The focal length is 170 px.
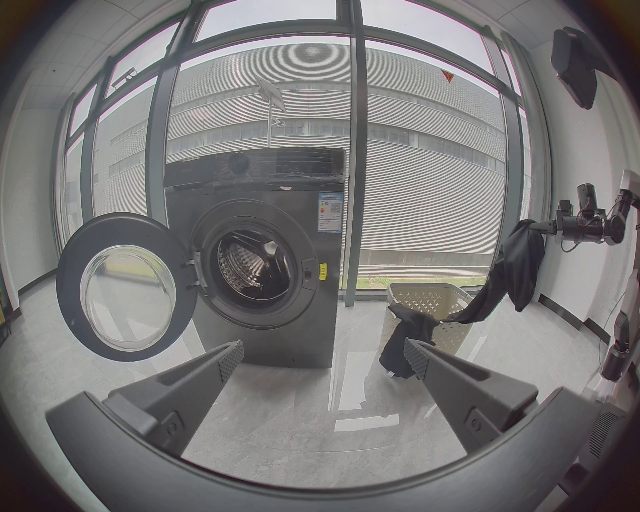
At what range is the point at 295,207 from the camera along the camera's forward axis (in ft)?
1.504

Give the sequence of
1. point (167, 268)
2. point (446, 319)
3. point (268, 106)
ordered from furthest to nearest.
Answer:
point (268, 106) > point (446, 319) > point (167, 268)

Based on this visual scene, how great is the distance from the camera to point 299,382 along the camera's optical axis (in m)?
0.605

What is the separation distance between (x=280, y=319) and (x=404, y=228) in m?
0.983

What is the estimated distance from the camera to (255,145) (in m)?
0.974

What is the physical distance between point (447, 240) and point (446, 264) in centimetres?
20.8

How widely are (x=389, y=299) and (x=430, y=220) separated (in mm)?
785

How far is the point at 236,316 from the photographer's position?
0.574 metres

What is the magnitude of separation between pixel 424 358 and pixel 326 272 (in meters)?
0.447

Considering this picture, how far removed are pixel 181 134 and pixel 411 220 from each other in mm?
1815

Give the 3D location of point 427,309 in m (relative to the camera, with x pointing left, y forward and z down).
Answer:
(-0.537, 0.755, 0.273)

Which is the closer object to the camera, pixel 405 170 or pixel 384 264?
pixel 405 170

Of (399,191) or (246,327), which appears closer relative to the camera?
(246,327)

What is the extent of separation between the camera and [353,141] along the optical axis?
88.1 centimetres

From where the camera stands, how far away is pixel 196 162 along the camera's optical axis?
0.412 metres

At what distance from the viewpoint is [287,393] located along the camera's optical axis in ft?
1.811

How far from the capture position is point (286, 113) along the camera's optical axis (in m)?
0.919

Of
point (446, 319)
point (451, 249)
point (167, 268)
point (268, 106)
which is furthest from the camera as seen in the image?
point (451, 249)

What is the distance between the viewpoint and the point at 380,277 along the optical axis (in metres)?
1.234

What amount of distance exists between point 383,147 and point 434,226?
660 millimetres

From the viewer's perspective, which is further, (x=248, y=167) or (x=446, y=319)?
(x=446, y=319)

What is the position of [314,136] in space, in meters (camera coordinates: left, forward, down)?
(0.030, 0.968, -0.757)

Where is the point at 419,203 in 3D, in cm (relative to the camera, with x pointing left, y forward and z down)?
(-67.6, 104.7, -35.2)
